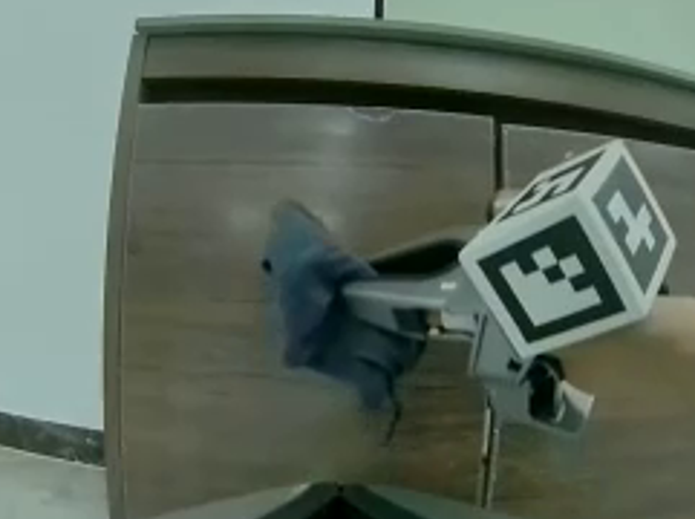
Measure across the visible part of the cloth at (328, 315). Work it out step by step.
True span ≈ 12.8 cm
Edges: (263, 257), (396, 376)
Apparent span = √((396 - 263)² + (376 - 257)²) = 178 px
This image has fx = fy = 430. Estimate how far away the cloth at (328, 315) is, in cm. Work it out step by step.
Distance = focal length · true span / apparent span = 430 · 12.8 / 178 = 30.9 cm
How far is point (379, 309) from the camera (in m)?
0.282
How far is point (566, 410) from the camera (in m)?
0.249
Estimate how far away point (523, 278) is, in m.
0.188
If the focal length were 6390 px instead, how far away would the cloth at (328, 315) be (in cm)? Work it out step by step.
Distance = focal length · true span / apparent span = 6390 · 12.8 / 178 = 459.5 cm
